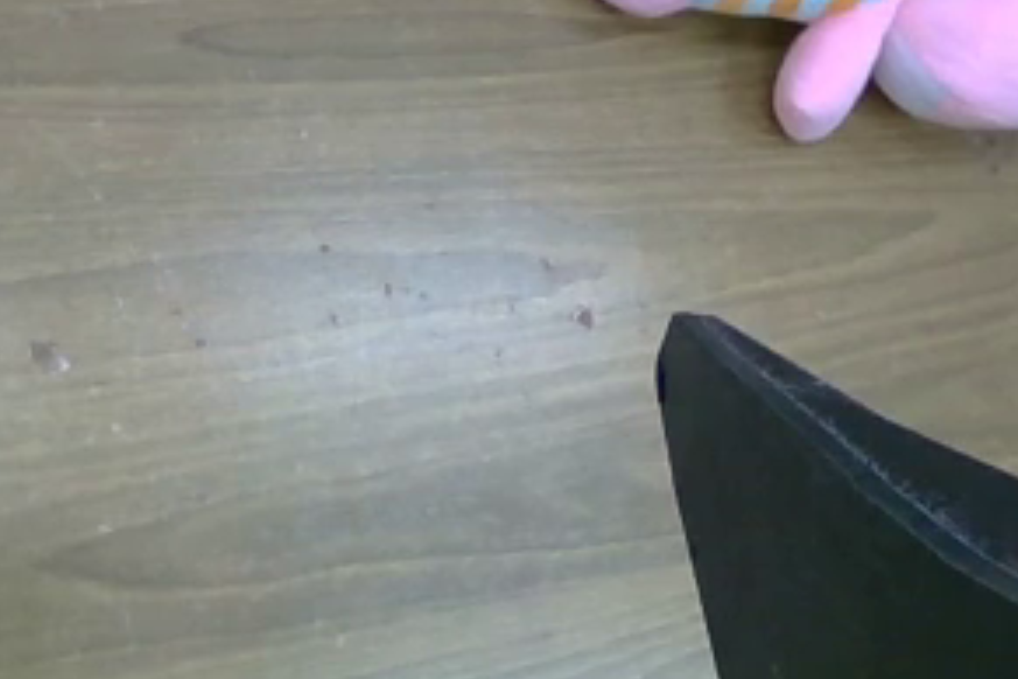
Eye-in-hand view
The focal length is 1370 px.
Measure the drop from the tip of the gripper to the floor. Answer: about 24.8 centimetres
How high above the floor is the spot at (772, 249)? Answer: about 0.0 centimetres
